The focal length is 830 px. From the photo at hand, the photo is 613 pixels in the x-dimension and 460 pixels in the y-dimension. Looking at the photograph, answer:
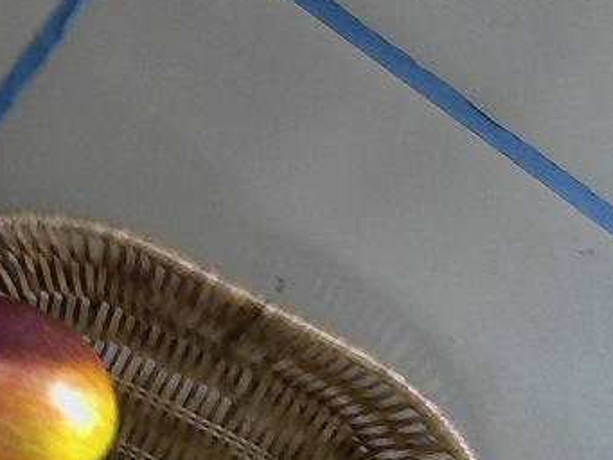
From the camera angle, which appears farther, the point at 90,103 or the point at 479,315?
the point at 479,315

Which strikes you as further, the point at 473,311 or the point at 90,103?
the point at 473,311

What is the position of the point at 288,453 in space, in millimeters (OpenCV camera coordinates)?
(-8, 95, 360)

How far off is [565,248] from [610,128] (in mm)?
55

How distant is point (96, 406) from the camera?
0.305 m

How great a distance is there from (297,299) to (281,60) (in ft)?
0.340

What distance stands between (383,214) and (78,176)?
0.133m

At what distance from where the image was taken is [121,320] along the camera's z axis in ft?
1.123

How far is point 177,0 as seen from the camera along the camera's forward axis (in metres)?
0.347

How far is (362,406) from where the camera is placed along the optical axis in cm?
34.6

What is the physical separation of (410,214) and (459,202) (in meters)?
0.022

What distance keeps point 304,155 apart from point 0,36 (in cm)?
13.9

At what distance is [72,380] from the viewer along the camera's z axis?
30.1 centimetres

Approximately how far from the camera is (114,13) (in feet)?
1.131

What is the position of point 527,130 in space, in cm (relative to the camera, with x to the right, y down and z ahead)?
(9.5, -4.3, 36.6)

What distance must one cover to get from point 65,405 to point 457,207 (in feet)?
0.598

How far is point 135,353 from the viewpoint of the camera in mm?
347

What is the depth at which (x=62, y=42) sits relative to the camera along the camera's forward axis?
0.344 metres

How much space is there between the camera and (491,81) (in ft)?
1.188

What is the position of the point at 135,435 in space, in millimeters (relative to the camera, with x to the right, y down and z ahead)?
(-72, 87, 351)

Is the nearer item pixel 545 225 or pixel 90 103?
pixel 90 103
